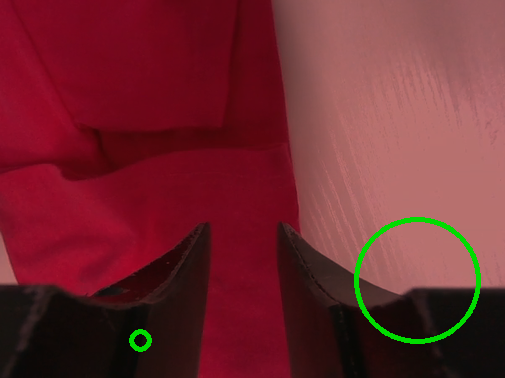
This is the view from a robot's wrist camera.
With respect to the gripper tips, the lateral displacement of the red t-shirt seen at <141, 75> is 5.9 cm to the left.
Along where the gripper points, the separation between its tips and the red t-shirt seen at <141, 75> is 8.9 cm.
